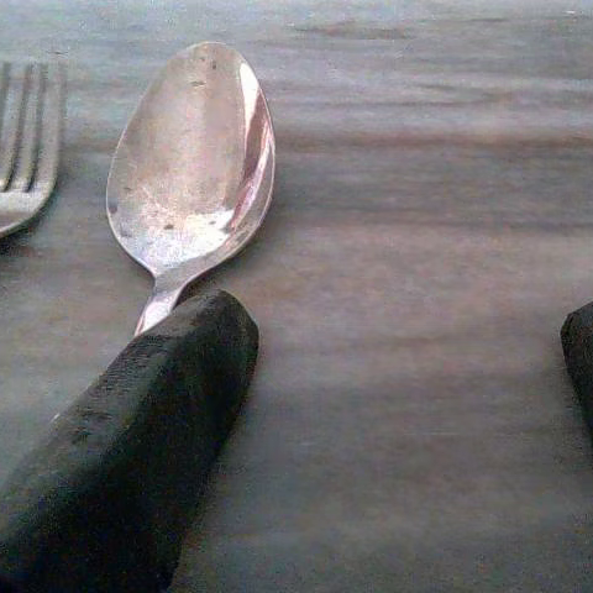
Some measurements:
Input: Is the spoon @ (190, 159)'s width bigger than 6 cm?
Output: No.
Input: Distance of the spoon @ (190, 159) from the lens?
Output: 11.8 cm.
